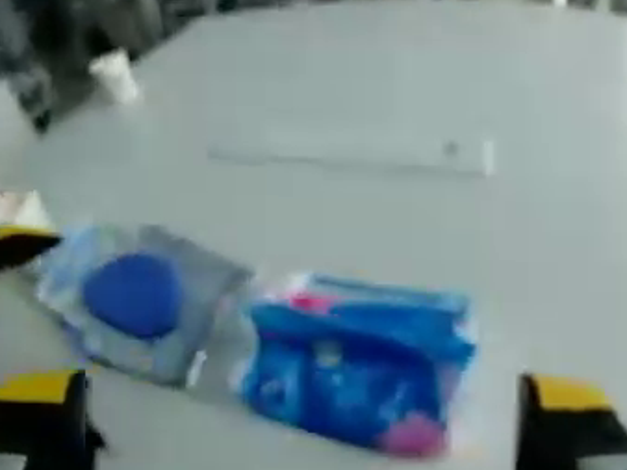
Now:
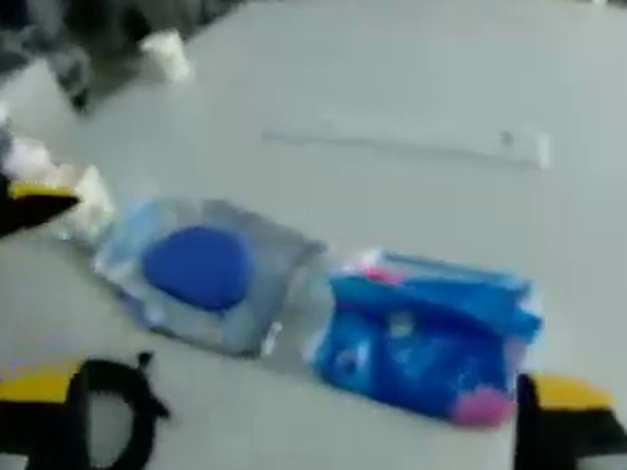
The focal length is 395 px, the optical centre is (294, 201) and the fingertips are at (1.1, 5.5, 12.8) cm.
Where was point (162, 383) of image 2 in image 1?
[100, 414]
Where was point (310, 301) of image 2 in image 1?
[237, 329]
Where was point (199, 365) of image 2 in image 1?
[134, 394]
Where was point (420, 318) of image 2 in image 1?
[346, 347]
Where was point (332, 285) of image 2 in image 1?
[253, 315]
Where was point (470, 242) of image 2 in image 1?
[407, 261]
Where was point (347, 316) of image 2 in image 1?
[272, 345]
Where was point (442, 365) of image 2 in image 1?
[372, 394]
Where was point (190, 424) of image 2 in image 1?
[127, 455]
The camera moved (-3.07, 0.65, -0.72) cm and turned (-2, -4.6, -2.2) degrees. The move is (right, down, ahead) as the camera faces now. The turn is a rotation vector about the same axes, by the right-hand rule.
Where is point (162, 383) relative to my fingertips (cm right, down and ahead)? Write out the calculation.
Same point in image 1: (100, 414)
Lens distortion: too large to triangulate
Estimated depth: about 25.2 cm
Right of the camera: about -9.5 cm
Down from the camera: about 13.2 cm
Offset = (right, down, depth) - fingertips = (-9.5, 13.2, 25.2) - (1.1, 5.5, 12.8) = (-10.6, 7.7, 12.4) cm
Between the fingers? no
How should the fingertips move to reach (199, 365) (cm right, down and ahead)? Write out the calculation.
Same point in image 1: (134, 394)
Lens distortion: too large to triangulate
Estimated depth: about 25.9 cm
Right of the camera: about -6.8 cm
Down from the camera: about 11.7 cm
Offset = (right, down, depth) - fingertips = (-6.8, 11.7, 25.9) - (1.1, 5.5, 12.8) = (-7.9, 6.2, 13.1) cm
Between the fingers? no
